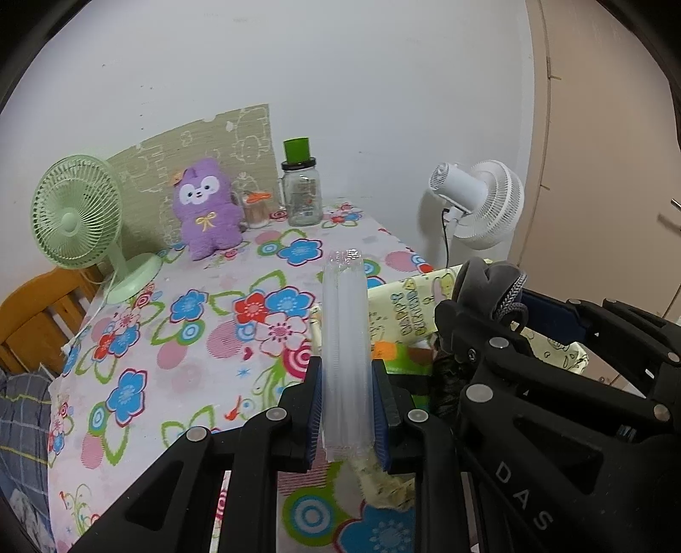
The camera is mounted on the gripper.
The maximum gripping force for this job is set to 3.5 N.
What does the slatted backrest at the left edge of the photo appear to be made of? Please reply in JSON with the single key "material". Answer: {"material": "wood"}
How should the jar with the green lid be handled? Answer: Grip gently and keep it upright.
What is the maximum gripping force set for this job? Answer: The maximum gripping force is set to 3.5 N.
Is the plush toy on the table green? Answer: No, the plush toy is purple.
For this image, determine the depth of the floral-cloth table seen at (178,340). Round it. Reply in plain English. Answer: Looks like 32 centimetres.
